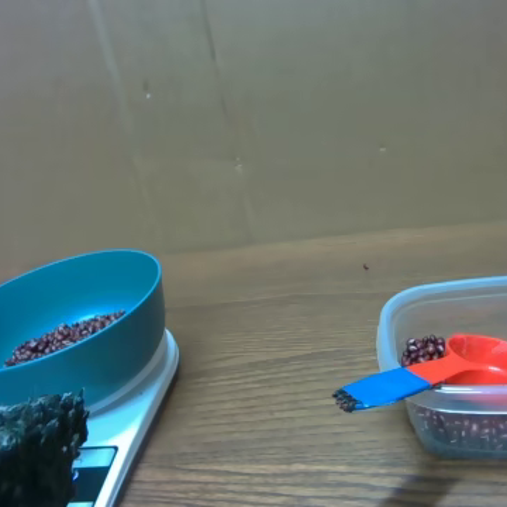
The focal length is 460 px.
What's the lateral misalignment of the container seen at [480, 433] relative to the jaws, in centimeters? A rough figure will do. Tell me briefly.
Answer: Just about 10 centimeters right.
What's the lateral misalignment of the bowl seen at [49, 327] relative to the jaws, in centimeters? A rough figure will do. Tell me briefly.
Answer: Just about 24 centimeters left.
After a 30 centimeters push forward along its pointing axis, is the end effector still shy of the container seen at [480, 433]?
Answer: No.
How far vertically does the container seen at [480, 433] sit from the gripper's forward line, in the gripper's own frame, in centimeters? A rough figure will do. Tell me briefly.
Answer: I'd say 13 centimeters down.
